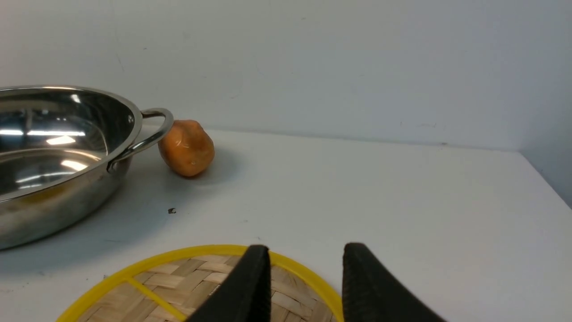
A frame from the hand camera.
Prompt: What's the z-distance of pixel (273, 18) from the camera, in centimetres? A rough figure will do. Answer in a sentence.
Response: Along the camera's viewing axis, pixel (273, 18) is 51cm out.

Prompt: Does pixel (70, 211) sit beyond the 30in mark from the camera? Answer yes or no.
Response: no

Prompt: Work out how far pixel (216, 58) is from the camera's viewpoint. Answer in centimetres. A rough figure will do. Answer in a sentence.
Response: Relative to the camera, pixel (216, 58) sits at a depth of 55cm.

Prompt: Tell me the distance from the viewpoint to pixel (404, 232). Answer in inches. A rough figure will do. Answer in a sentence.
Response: The z-distance from the camera to pixel (404, 232) is 16in.

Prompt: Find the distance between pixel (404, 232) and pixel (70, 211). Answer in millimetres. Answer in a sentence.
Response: The segment joining pixel (404, 232) and pixel (70, 211) has a length of 317mm.

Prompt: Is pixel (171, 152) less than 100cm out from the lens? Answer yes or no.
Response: yes

